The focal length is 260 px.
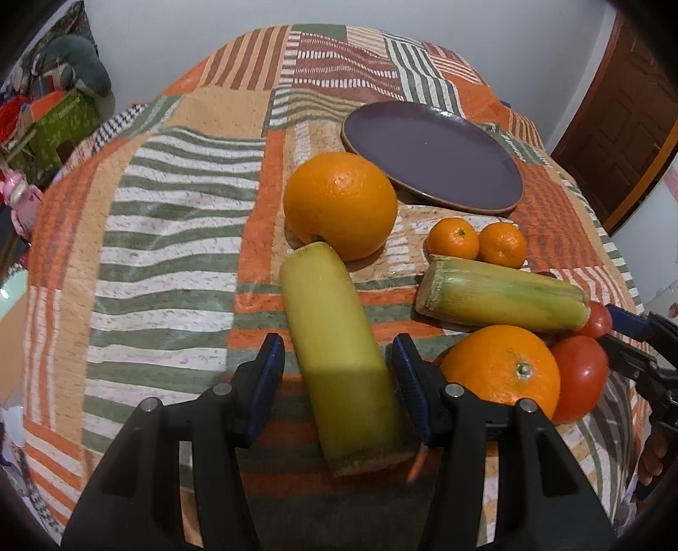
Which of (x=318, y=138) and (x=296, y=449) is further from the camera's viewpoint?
(x=318, y=138)

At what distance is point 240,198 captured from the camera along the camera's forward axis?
7.30 inches

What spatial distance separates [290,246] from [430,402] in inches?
4.80

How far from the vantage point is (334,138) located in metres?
0.223

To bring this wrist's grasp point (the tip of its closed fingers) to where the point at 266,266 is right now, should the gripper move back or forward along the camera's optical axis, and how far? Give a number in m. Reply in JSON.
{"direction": "forward", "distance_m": 0.019}

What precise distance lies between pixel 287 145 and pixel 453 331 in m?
0.214

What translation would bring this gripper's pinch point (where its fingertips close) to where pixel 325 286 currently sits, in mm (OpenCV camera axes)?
(-6, -29, -12)

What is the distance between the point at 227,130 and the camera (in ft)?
0.765

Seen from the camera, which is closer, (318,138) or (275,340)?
(275,340)

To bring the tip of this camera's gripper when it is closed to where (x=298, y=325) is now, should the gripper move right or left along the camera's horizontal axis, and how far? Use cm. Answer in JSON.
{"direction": "left", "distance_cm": 1.8}

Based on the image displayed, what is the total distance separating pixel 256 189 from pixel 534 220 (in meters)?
0.254

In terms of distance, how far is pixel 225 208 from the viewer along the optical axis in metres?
0.177

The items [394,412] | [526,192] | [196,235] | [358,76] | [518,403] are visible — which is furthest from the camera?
[358,76]

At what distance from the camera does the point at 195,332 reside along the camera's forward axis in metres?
0.121

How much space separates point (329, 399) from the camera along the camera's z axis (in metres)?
0.092

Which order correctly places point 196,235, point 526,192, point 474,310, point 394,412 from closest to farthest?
1. point 394,412
2. point 474,310
3. point 196,235
4. point 526,192

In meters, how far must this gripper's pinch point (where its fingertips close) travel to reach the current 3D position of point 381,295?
0.038

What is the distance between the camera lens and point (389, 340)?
13.1 cm

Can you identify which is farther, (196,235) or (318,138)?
(318,138)

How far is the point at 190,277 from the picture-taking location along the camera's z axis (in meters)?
0.138

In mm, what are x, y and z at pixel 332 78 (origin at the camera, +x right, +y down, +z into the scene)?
(-11, -291, 309)

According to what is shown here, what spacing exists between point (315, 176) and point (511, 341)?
12.2 cm

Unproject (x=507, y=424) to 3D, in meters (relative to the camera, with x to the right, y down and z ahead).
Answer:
(0.053, 0.047, 0.059)

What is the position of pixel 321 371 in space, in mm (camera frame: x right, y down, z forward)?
(-7, 39, 98)

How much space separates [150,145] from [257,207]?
13.4cm

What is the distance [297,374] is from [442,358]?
76 millimetres

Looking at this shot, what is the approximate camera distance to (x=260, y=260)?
15.1cm
